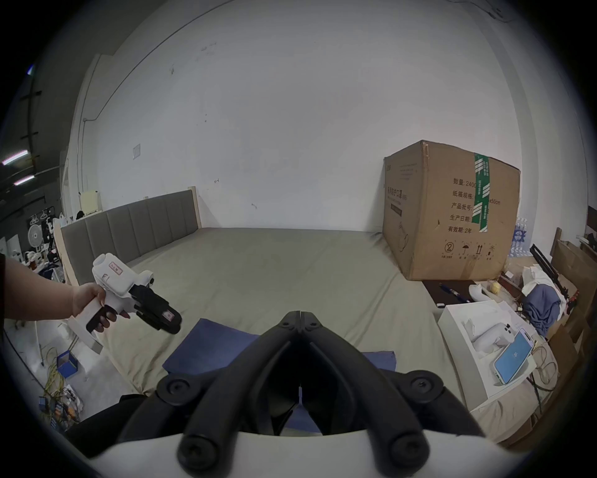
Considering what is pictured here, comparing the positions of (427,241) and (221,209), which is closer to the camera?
(427,241)

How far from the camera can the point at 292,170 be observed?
1139 millimetres

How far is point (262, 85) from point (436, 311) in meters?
1.611

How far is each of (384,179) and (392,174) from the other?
189 millimetres

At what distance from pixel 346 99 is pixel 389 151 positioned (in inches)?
17.40

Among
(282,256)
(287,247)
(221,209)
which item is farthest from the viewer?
(221,209)

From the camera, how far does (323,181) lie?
1116 millimetres

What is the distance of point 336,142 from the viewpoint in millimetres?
1008

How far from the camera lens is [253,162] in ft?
3.884

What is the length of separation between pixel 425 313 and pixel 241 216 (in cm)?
131.3

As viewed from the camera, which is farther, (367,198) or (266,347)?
(367,198)

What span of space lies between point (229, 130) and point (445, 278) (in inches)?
63.47

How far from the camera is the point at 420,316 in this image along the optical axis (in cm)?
38.9

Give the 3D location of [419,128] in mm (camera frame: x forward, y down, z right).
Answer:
(824, -722, 790)

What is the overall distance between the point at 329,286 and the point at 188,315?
18.13 inches

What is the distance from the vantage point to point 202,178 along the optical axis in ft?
4.343

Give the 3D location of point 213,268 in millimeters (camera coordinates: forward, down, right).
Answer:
(713, 129, -371)

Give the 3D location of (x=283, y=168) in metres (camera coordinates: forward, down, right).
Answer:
(1.151, -0.484, -0.100)

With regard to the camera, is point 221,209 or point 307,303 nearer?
point 307,303

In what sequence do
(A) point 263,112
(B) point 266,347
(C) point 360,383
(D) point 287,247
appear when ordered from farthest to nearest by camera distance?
1. (A) point 263,112
2. (D) point 287,247
3. (B) point 266,347
4. (C) point 360,383

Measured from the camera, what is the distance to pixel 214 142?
119.6 centimetres

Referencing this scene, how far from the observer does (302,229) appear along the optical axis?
4.058 ft

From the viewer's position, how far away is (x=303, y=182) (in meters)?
1.152
